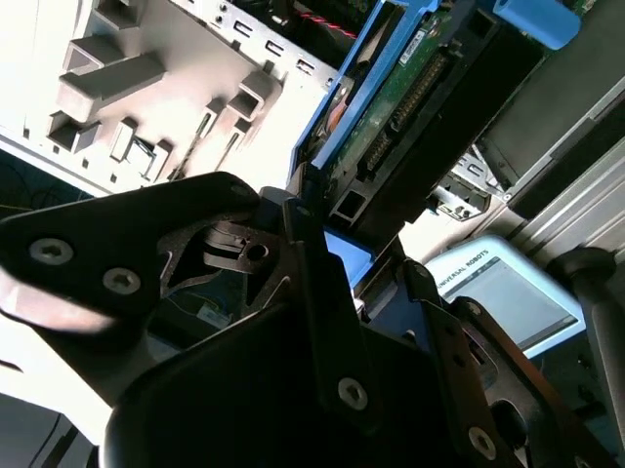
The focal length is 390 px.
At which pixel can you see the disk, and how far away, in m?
(410, 97), 0.113 m

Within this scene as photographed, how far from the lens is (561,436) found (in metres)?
0.086

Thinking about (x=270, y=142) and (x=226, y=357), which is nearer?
(x=226, y=357)

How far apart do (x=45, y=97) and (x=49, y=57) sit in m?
0.053

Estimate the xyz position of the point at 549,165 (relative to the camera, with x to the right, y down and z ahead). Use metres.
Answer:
(0.163, -0.046, 0.262)

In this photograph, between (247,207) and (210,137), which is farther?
(210,137)

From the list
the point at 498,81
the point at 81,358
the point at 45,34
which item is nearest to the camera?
the point at 81,358

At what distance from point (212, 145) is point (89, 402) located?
0.430m

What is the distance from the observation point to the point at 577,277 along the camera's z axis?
0.488 m

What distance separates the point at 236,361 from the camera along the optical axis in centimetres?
7.0

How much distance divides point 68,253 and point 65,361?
0.73 inches

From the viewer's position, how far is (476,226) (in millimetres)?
490

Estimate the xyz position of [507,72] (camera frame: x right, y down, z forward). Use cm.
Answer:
(5.3, -4.3, 10.3)

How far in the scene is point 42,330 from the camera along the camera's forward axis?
0.211 feet

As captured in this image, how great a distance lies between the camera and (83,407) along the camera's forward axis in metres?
0.065

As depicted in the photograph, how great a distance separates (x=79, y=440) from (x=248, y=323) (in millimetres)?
1212

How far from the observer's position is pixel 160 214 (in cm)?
8.8

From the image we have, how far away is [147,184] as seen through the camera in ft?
1.633
